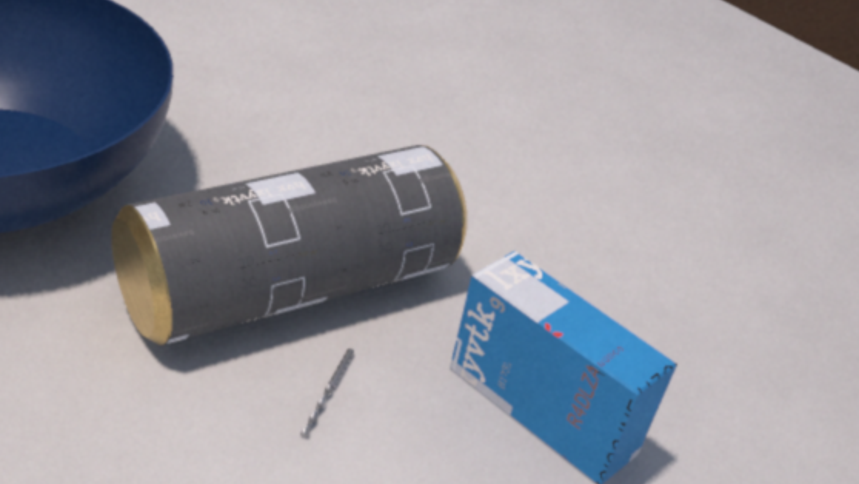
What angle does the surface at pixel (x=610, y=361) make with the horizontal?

2 deg

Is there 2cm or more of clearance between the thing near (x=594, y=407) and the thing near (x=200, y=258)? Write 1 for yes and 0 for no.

1

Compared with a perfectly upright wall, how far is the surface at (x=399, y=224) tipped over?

34 deg

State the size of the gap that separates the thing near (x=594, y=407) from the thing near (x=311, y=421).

4cm

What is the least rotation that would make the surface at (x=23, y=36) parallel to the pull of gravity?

32 deg

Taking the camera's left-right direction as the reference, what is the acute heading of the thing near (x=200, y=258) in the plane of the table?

31 deg

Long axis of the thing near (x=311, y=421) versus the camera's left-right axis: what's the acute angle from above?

73 deg

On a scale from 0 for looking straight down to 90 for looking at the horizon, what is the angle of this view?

53 deg

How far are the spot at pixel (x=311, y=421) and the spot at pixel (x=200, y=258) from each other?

7cm

